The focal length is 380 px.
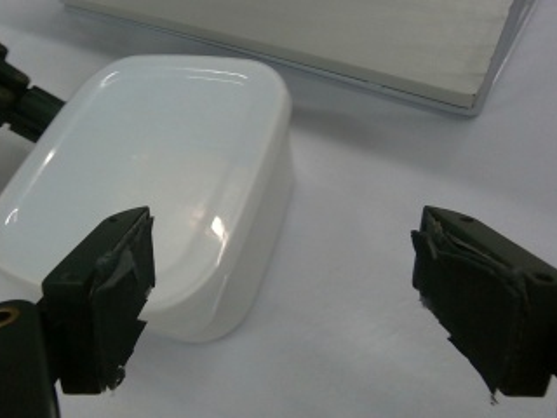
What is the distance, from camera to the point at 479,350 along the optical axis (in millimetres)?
79

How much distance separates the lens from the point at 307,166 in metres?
0.218

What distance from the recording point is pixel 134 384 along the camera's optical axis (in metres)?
0.171

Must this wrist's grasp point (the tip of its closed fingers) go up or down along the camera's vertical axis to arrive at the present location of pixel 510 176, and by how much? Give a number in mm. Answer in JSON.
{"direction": "up", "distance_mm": 24}

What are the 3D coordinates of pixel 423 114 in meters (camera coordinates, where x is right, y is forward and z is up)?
(0.083, 0.222, 0.054)

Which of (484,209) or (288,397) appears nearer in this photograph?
(288,397)

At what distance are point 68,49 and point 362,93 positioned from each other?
0.264 meters

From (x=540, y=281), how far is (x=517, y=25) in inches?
6.42

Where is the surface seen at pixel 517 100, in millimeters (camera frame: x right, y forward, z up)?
(131, 217, 60)

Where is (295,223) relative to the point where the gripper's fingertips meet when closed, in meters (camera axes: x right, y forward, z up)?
(0.008, 0.088, 0.001)

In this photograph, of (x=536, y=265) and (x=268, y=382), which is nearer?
(x=536, y=265)

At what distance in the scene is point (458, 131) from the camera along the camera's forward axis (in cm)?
21.3

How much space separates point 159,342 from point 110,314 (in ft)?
0.398

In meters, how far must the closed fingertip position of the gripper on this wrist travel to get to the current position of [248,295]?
0.080

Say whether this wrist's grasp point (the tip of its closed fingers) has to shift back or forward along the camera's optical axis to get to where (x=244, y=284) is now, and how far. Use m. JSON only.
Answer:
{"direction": "forward", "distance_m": 0.073}

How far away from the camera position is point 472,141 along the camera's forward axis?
208 millimetres

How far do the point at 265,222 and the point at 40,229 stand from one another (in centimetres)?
10.4

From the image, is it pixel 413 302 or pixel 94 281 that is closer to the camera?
pixel 94 281

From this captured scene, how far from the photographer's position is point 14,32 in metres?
0.353

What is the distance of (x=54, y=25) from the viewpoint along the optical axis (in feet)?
1.143

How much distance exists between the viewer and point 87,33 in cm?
33.1

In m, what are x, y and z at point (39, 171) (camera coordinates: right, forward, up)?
(-0.112, 0.168, 0.018)

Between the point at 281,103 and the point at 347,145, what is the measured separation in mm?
63

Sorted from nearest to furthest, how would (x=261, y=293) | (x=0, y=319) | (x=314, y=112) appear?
(x=0, y=319) → (x=261, y=293) → (x=314, y=112)

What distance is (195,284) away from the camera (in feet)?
0.423

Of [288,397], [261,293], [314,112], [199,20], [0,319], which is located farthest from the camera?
[199,20]

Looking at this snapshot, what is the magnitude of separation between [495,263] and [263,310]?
12.2 centimetres
